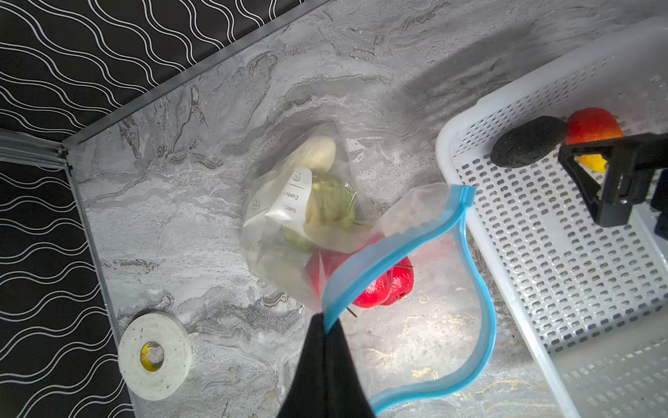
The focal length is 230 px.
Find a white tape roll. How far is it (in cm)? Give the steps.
Position in the image: (156, 327)
Opposite edges: (118, 360), (191, 351)
Span in pixels = sqrt((191 - 118)^2 + (360 - 351)^2) = 74 px
Physical span: about 12.0 cm
Depth = focal length * physical span / span in pixels = 230 * 12.0 / 74 = 37.3 cm
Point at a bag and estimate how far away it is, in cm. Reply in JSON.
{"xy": [448, 328], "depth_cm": 32.3}
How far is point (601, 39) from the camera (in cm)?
22.9
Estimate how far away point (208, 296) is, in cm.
37.0
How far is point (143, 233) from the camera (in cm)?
39.3
